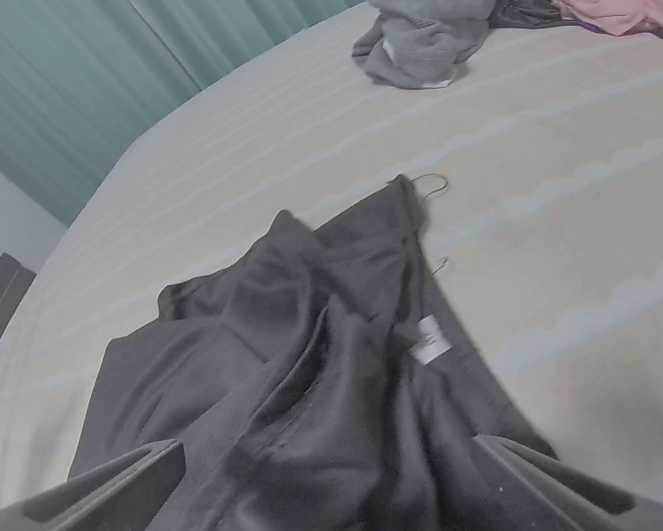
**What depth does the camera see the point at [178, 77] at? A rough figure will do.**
132 centimeters.

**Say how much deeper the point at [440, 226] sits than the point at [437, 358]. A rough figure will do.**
5 centimeters.

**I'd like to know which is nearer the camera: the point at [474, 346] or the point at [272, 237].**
The point at [474, 346].

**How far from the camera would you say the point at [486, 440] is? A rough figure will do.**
8 centimeters.

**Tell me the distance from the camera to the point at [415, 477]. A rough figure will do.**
10 centimeters.

